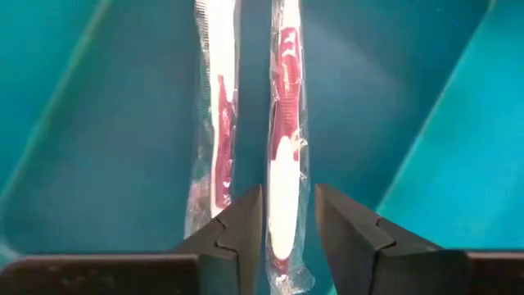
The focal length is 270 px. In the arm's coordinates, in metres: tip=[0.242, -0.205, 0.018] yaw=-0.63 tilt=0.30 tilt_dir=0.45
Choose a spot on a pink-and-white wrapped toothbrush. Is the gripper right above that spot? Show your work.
Pink-and-white wrapped toothbrush: at (285, 123)
Going straight down, the gripper lands at: (287, 186)
Error right in the picture ≈ -0.001 m
Error up in the picture ≈ 0.029 m
Picture right, in the arm's axes = (cos(yaw), sin(yaw)) = (cos(-0.63), sin(-0.63)) = (0.808, -0.589)
Picture up, in the arm's axes = (-sin(yaw), cos(yaw)) = (0.589, 0.808)
Move = error right * picture right + error up * picture up = -0.001 * (0.808, -0.589) + 0.029 * (0.589, 0.808) = (0.016, 0.024) m
Goal = tip + move = (0.242, -0.205) + (0.016, 0.024) = (0.258, -0.181) m
Length of the move = sqrt(0.016^2 + 0.024^2) = 0.029 m
Lined up (within 0.02 m)? 0.029 >= 0.02, so no
